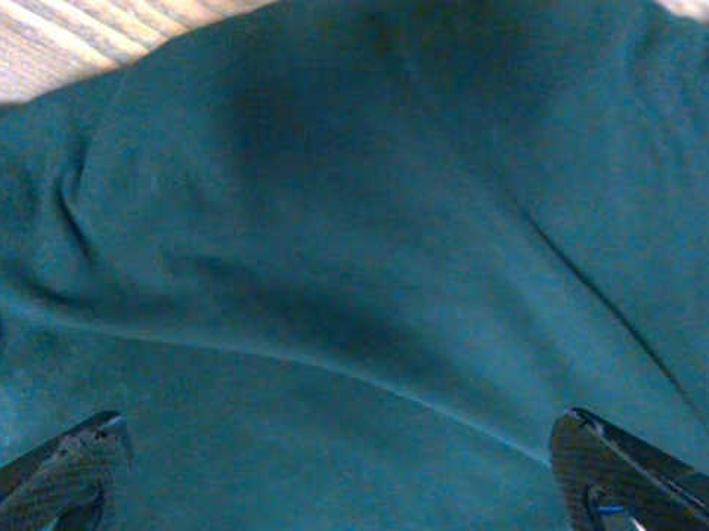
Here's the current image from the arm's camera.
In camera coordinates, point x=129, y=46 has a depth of 8.6 inches.
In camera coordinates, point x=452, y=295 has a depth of 10.6 inches.
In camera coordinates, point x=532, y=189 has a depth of 10.6 inches.
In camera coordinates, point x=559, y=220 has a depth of 10.9 inches.
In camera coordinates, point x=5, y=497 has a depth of 2.4 inches.
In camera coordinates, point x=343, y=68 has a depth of 9.4 inches.
